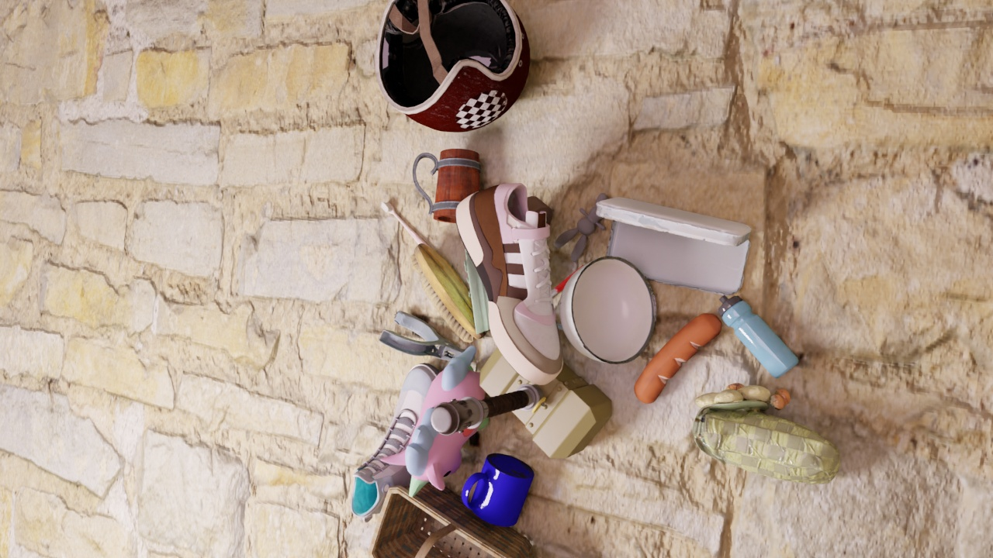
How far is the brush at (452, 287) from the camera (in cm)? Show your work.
Edges: (417, 245), (481, 337)
Actual span parallel to the image plane ≈ 18.9 cm
Span in the image = √((481 − 417)² + (337 − 245)²) = 112 px
Focal length ≈ 710 px
Depth = focal length × actual span / span in the image = 710 × 18.9 / 112 = 119.8 cm
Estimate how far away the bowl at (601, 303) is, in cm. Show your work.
Edges: (606, 256), (606, 363)
Actual span parallel to the image plane ≈ 15.5 cm
Span in the image = 363 − 256 = 107 px
Depth = focal length × actual span / span in the image = 710 × 15.5 / 107 = 102.9 cm
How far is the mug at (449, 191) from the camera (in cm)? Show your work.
Edges: (447, 149), (447, 222)
Actual span parallel to the image plane ≈ 12.2 cm
Span in the image = 222 − 149 = 73 px
Depth = focal length × actual span / span in the image = 710 × 12.2 / 73 = 118.7 cm
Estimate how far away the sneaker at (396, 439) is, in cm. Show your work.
Edges: (438, 369), (358, 517)
Actual span parallel to the image plane ≈ 27.8 cm
Span in the image = √((438 − 358)² + (517 − 369)²) = 168 px
Depth = focal length × actual span / span in the image = 710 × 27.8 / 168 = 117.5 cm
